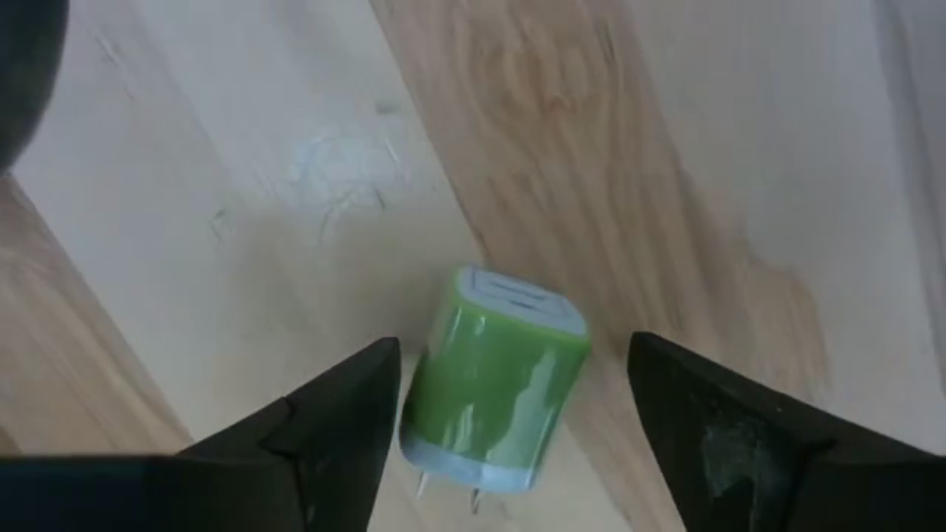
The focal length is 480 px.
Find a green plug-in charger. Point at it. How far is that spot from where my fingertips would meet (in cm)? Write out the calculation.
Where the fingertips would meet: pixel (520, 354), depth ≈ 11.0 cm
Green plug-in charger: pixel (507, 342), depth ≈ 8.4 cm
Forward = object depth - fingertip depth = 8.4 - 11.0 = -2.6 cm
Right of the fingertips ≈ -0.5 cm
Down from the fingertips ≈ -0.7 cm
Distance = √(forward² + right² + down²) = √((-2.6)² + (-0.5)² + (-0.7)²) = 2.7 cm
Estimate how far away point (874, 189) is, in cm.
10.2
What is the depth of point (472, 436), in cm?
8.6
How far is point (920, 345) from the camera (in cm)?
11.1
